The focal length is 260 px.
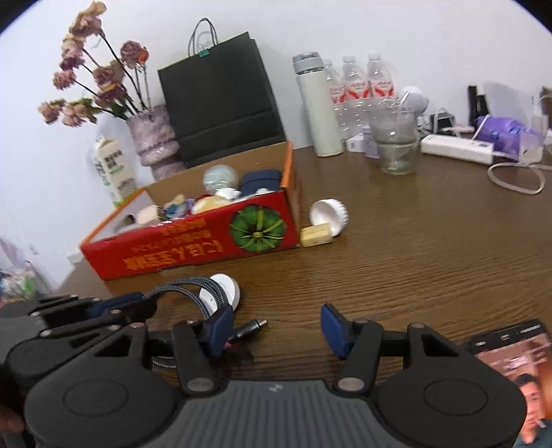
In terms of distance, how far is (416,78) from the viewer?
0.490 metres

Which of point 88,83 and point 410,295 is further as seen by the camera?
point 88,83

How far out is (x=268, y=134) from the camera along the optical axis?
532mm

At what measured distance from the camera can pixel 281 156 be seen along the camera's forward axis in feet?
1.411

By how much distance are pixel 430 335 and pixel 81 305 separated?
229mm

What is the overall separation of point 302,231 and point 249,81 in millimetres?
397

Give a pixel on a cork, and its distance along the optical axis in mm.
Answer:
(316,234), 266 mm

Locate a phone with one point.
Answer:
(514,358)

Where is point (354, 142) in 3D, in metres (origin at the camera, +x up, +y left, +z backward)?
(0.225, -0.163, -0.497)

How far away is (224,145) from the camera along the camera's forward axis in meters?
0.558

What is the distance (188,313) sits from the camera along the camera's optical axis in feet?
0.778

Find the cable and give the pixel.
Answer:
[193,288]

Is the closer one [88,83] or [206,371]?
[206,371]

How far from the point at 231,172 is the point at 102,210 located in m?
0.728

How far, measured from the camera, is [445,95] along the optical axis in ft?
1.631

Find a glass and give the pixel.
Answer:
(395, 145)

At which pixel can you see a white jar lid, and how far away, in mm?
[329,215], 271 mm

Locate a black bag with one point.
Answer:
[221, 103]

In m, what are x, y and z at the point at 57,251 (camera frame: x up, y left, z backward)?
(-0.019, 1.182, -1.002)

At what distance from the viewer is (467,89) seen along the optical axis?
0.463 meters

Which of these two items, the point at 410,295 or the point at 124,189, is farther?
the point at 124,189

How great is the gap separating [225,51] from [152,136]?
27.5 centimetres

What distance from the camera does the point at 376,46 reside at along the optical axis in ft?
1.501
